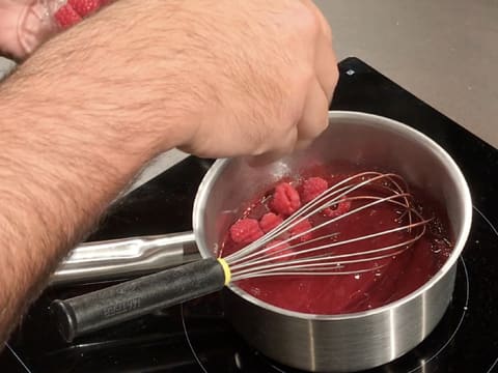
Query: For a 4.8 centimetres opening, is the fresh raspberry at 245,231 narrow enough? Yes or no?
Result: yes
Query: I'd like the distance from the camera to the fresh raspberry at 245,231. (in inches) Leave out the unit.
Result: 34.8
